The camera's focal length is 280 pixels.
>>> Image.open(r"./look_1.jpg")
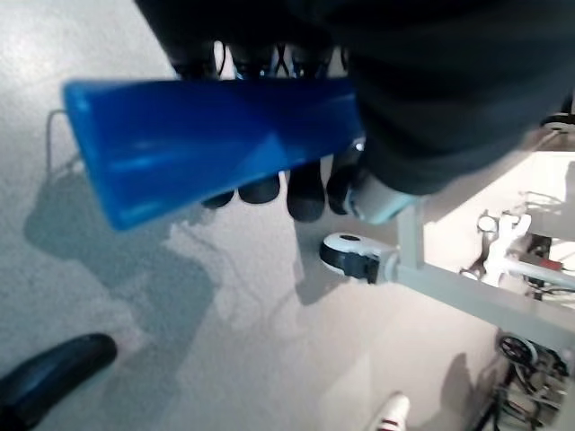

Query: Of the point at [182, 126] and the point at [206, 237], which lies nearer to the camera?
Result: point at [182, 126]
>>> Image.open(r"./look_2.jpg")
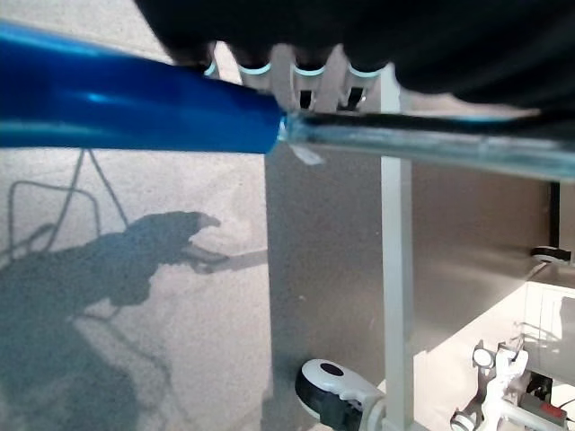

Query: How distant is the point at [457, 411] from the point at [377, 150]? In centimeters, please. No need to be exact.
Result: 109
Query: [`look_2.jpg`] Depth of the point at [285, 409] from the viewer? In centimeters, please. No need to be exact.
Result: 52
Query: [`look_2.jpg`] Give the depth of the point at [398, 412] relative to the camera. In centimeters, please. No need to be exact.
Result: 37
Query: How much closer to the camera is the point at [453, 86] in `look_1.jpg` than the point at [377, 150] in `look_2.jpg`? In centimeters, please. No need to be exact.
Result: 4
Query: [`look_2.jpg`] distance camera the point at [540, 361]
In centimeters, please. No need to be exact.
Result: 124
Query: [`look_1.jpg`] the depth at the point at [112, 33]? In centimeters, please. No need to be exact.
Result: 34
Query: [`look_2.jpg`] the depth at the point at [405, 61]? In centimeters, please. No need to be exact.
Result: 6
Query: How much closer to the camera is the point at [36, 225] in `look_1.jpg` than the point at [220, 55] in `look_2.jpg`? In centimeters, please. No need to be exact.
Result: 9
